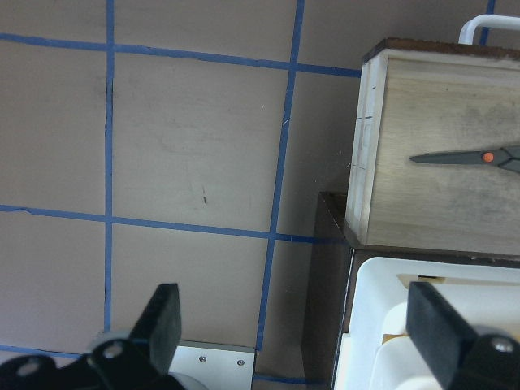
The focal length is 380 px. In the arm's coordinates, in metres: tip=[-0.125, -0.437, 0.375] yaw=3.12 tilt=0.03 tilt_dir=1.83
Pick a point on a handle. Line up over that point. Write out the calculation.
Handle: at (483, 20)
Where the gripper would land: (278, 157)
Offset right in the image ≈ 0.186 m
Offset up in the image ≈ 0.145 m
Image right, in the arm's axes = (cos(yaw), sin(yaw)) = (cos(3.12), sin(3.12)) = (-1.000, 0.022)
Image up, in the arm's axes = (-sin(yaw), cos(yaw)) = (-0.022, -1.000)
Move = offset right × image right + offset up × image up = 0.186 × (-1.000, 0.022) + 0.145 × (-0.022, -1.000) = (-0.189, -0.141) m
New position = tip + move = (-0.125, -0.437) + (-0.189, -0.141) = (-0.314, -0.578) m
Distance to move = √((-0.189)² + (-0.141)²) = 0.236 m
Lined up before the move (within 0.02 m)? 0.236 ≥ 0.02, so no
